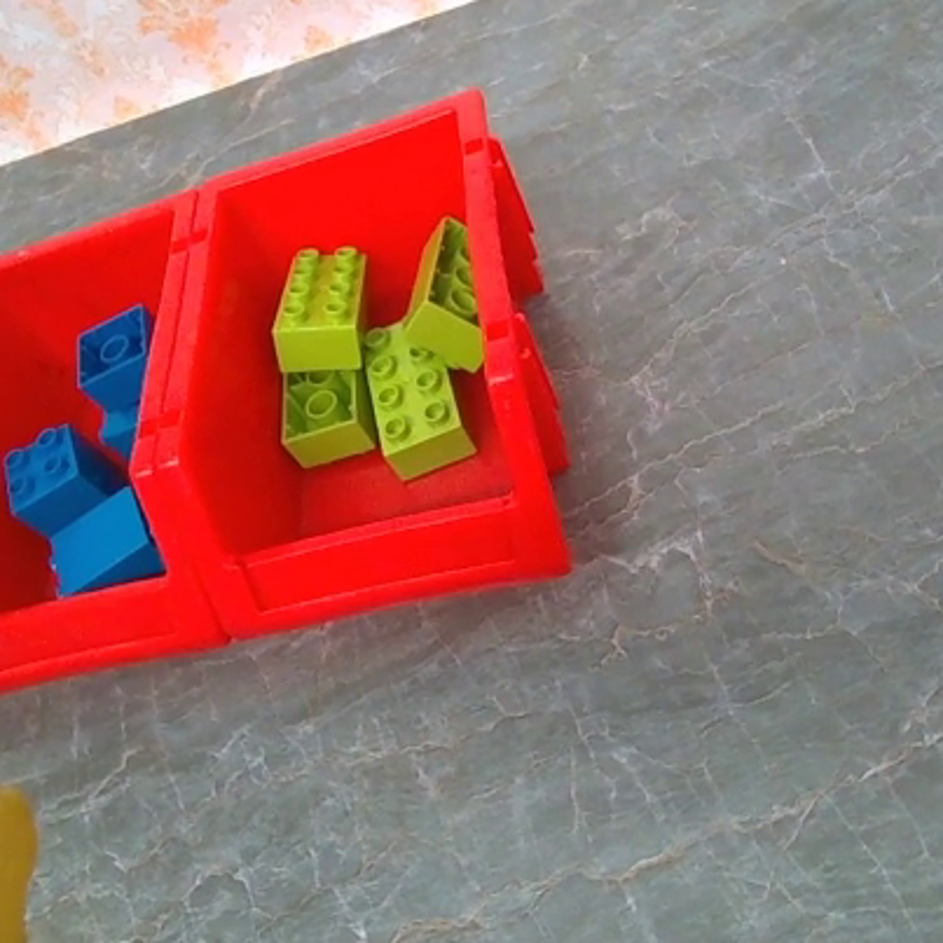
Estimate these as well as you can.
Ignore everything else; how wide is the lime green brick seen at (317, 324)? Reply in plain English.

Side to side, the width of the lime green brick seen at (317, 324) is about 3.1cm.

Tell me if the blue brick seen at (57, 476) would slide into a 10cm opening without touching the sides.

Yes

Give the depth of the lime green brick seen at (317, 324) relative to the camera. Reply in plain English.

The camera sees the lime green brick seen at (317, 324) at a depth of 34.4cm.

